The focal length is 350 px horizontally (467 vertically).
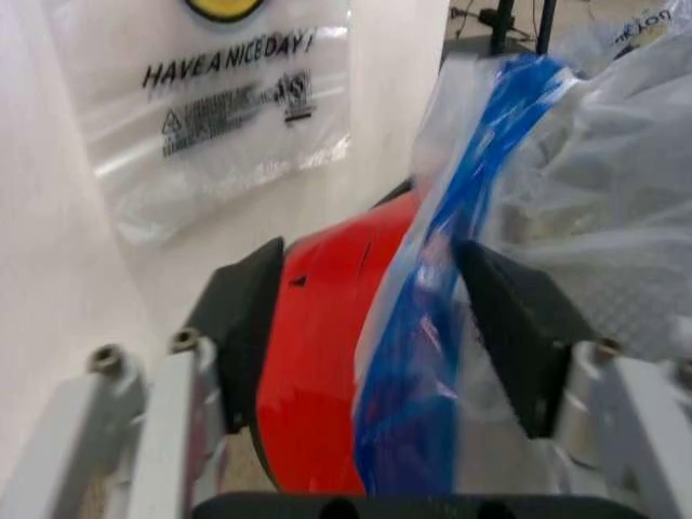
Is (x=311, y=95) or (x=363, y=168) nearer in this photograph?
(x=311, y=95)

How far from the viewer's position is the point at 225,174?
0.402m

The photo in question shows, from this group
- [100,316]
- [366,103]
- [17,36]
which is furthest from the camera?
[366,103]

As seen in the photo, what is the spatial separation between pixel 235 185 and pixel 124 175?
0.120 metres

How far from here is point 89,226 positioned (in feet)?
1.124

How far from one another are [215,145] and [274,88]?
0.090 m

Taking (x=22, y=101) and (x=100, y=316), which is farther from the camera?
(x=100, y=316)

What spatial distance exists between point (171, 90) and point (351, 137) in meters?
0.335

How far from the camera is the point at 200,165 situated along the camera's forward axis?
0.375 metres

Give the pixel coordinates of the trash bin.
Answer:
(324, 358)

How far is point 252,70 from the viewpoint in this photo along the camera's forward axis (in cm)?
38.9

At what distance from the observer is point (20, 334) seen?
33.0cm

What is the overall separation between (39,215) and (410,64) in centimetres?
59.7

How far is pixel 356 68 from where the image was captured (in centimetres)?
55.9

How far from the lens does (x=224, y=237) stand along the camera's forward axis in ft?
1.531

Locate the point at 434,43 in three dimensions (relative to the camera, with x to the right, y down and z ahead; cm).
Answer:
(18.1, -33.6, 71.1)

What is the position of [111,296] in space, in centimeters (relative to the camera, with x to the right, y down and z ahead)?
(-25.8, 2.7, 38.6)

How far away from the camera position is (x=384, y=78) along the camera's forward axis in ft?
2.042
